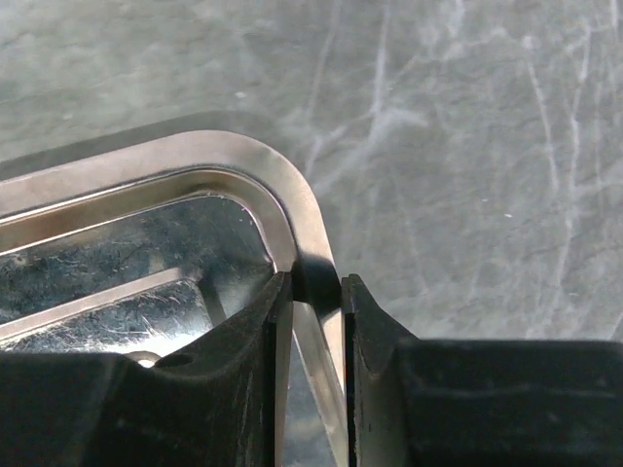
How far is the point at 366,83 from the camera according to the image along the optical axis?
5.85 inches

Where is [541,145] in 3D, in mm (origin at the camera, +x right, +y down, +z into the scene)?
(98, -37, 173)

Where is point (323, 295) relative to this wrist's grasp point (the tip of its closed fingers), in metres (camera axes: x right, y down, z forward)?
(0.002, 0.005, 0.011)

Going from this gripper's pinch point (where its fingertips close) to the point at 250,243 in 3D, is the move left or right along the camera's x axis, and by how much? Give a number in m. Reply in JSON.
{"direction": "left", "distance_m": 0.024}

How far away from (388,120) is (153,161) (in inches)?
3.25

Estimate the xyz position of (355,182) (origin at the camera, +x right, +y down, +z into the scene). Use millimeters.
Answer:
(16, -19, 155)

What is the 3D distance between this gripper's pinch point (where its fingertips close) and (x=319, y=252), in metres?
0.013

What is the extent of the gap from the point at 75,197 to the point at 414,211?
0.117m

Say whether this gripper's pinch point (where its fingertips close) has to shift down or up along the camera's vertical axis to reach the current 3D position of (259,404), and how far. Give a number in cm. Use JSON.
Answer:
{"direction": "down", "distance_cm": 2.0}

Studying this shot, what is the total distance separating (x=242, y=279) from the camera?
15.5cm

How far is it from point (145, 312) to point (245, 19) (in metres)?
0.102

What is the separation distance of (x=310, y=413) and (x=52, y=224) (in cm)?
11.3

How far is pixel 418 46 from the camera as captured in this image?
0.151 metres

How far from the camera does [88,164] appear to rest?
0.132m

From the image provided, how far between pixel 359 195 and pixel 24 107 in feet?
0.352

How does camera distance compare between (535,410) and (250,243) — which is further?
(250,243)

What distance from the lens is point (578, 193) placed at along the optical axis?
7.23 inches

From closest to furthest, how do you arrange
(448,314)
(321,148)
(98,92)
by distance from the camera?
1. (98,92)
2. (321,148)
3. (448,314)

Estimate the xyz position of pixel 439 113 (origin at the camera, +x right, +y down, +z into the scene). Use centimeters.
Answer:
(4.9, -4.6, 15.8)

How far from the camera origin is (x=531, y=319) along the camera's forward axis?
19.1 centimetres

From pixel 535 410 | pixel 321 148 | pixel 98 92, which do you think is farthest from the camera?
pixel 321 148

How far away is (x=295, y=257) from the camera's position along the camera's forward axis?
15.6 cm

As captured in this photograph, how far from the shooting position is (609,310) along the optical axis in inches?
8.01

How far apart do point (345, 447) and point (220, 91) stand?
14.4 cm

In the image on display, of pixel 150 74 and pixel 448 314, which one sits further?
pixel 448 314

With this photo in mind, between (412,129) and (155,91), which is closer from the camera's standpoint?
(155,91)

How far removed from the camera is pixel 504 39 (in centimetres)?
15.9
